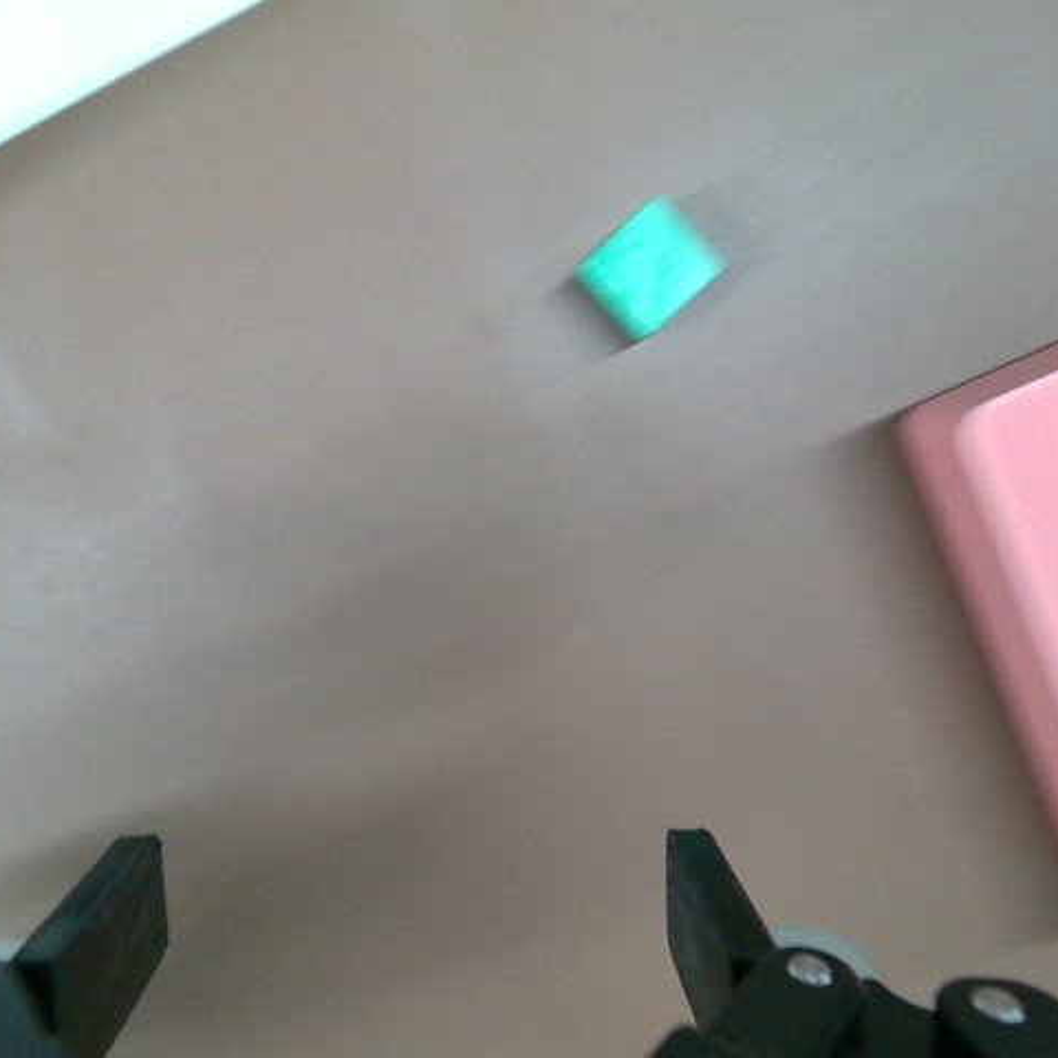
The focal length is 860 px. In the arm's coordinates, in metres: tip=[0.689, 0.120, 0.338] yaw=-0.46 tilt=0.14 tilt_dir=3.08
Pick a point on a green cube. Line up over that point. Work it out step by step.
Green cube: at (655, 263)
Going straight down, the gripper lands at: (526, 534)
Gap right in the picture ≈ 0.067 m
Gap up in the picture ≈ 0.144 m
Picture right, in the arm's axes = (cos(yaw), sin(yaw)) = (cos(-0.46), sin(-0.46)) = (0.896, -0.444)
Picture up, in the arm's axes = (-sin(yaw), cos(yaw)) = (0.444, 0.896)
Move = gap right × picture right + gap up × picture up = 0.067 × (0.896, -0.444) + 0.144 × (0.444, 0.896) = (0.124, 0.099) m
Target = tip + move = (0.689, 0.120) + (0.124, 0.099) = (0.813, 0.219) m
Distance to move = √(0.124² + 0.099²) = 0.159 m
Lined up to begin with (within 0.02 m)? 0.159 ≥ 0.02, so no
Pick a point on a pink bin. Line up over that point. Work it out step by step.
Pink bin: at (1043, 461)
Going straight down, the gripper lands at: (526, 534)
Gap right in the picture ≈ 0.280 m
Gap up in the picture ≈ 0.041 m
Picture right, in the arm's axes = (cos(yaw), sin(yaw)) = (cos(-0.46), sin(-0.46)) = (0.896, -0.444)
Picture up, in the arm's axes = (-sin(yaw), cos(yaw)) = (0.444, 0.896)
Move = gap right × picture right + gap up × picture up = 0.280 × (0.896, -0.444) + 0.041 × (0.444, 0.896) = (0.269, -0.088) m
Target = tip + move = (0.689, 0.120) + (0.269, -0.088) = (0.958, 0.032) m
Distance to move = √(0.269² + (-0.088)²) = 0.283 m
Lined up to begin with (within 0.02 m)? 0.283 ≥ 0.02, so no
